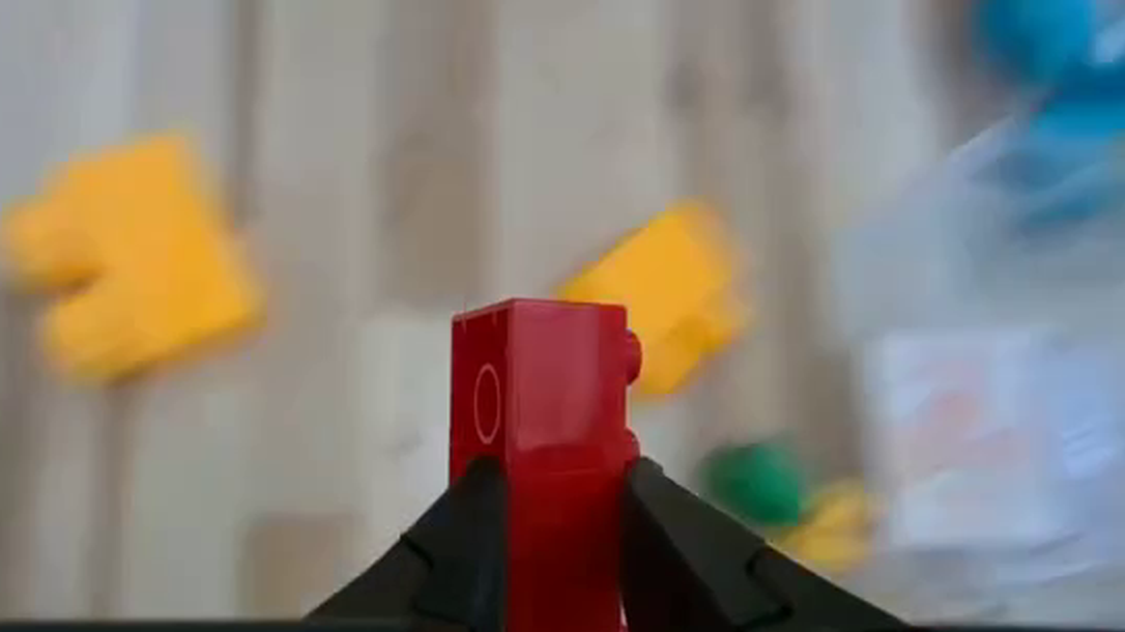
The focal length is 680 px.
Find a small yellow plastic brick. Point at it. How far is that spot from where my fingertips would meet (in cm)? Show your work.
Where the fingertips would meet: at (563, 485), depth ≈ 10.9 cm
Small yellow plastic brick: at (119, 237), depth ≈ 19.3 cm
Forward = object depth - fingertip depth = 19.3 - 10.9 = 8.4 cm
Right of the fingertips ≈ -12.0 cm
Down from the fingertips ≈ -5.7 cm
Straight-line distance = sqrt(forward^2 + right^2 + down^2) = sqrt(8.4^2 + (-12.0)^2 + (-5.7)^2) = 15.7 cm
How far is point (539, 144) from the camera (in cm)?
28.1
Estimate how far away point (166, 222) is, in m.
0.198
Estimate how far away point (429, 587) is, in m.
0.065
